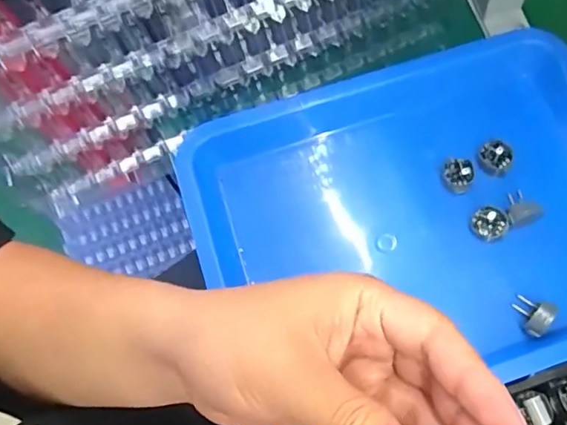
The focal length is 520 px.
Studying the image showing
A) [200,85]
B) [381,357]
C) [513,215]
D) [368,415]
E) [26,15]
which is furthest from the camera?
[200,85]

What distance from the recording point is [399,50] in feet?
1.459

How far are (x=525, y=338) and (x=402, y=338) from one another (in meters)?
0.213

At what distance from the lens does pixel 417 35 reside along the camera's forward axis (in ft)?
1.482

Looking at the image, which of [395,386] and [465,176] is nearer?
[395,386]

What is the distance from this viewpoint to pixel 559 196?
0.381 meters

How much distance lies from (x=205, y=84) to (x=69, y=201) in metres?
0.155

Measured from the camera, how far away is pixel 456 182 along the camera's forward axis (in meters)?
0.408

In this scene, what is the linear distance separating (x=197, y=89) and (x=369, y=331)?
0.272 meters

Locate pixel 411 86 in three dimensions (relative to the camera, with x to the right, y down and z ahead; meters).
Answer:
(0.106, -0.101, 0.427)

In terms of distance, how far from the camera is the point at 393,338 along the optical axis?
0.193 meters

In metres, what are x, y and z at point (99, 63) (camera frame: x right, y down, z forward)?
(-0.112, -0.092, 0.374)

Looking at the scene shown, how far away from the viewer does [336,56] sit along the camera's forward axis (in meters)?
0.451

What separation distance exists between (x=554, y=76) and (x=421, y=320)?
0.304m

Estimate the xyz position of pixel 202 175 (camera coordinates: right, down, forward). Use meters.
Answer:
(-0.062, -0.028, 0.452)

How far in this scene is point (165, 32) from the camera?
1.221 feet

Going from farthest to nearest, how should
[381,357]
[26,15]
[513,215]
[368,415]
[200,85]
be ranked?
[200,85] > [513,215] > [26,15] > [381,357] > [368,415]

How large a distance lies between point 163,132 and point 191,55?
6.8 cm

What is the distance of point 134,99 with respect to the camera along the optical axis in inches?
16.11

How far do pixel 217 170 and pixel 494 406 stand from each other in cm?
33.2

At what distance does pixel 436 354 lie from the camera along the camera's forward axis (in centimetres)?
17.8

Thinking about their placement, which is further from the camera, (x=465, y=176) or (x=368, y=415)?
(x=465, y=176)

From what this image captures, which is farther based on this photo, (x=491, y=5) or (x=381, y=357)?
(x=491, y=5)
